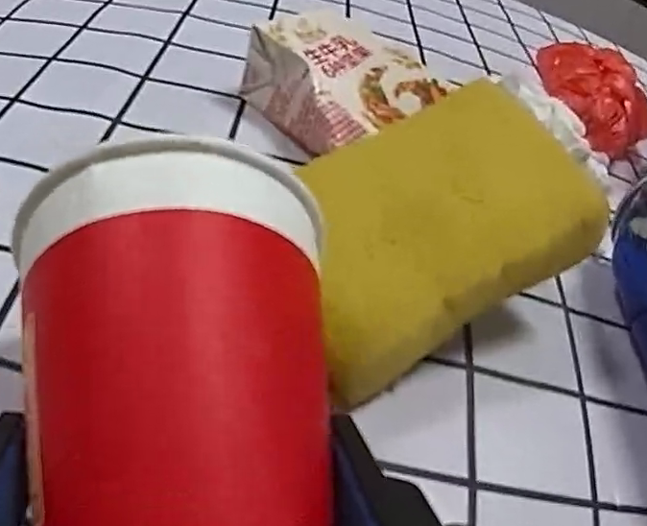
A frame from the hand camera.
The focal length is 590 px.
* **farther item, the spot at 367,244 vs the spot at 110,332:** the spot at 367,244
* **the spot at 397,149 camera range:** 0.177 m
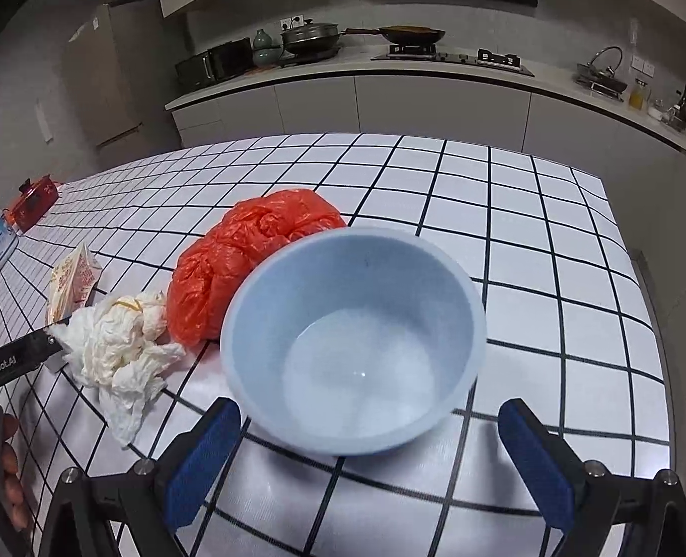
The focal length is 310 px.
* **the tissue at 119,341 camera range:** 0.128 m
